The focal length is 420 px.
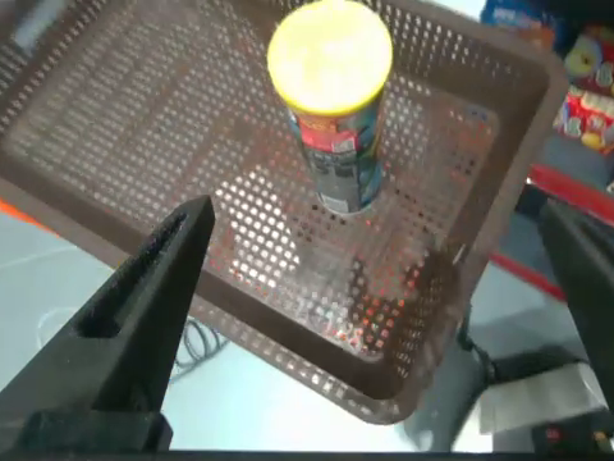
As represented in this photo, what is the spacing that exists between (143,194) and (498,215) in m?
0.35

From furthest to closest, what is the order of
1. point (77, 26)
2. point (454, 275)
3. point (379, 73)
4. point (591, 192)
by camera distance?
point (591, 192)
point (77, 26)
point (454, 275)
point (379, 73)

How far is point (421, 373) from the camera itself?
0.32 meters

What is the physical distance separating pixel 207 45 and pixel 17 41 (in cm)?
18.6

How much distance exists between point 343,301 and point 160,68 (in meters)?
0.33

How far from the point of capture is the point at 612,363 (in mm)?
86

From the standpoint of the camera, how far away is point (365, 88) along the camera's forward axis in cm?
22.0

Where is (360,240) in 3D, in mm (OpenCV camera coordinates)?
(54, 9, 416)

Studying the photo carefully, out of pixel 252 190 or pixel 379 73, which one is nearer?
pixel 379 73

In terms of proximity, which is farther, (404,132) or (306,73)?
(404,132)

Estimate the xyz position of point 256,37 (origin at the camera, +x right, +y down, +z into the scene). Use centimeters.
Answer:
(-5.7, -22.0, 48.2)

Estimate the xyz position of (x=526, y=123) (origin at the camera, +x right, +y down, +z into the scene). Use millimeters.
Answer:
(214, -105, 388)

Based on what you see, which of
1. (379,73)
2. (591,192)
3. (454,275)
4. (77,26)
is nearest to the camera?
(379,73)

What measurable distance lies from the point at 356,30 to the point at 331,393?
0.802 feet

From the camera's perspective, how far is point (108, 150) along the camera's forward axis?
1.525 feet

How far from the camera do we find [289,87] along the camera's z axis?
22.5 cm

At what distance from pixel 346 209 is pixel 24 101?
0.37 meters

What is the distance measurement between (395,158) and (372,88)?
0.719 ft

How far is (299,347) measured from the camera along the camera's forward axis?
14.21 inches

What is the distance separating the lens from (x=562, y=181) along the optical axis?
675 mm

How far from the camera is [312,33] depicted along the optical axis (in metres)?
0.23

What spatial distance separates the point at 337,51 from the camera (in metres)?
0.23
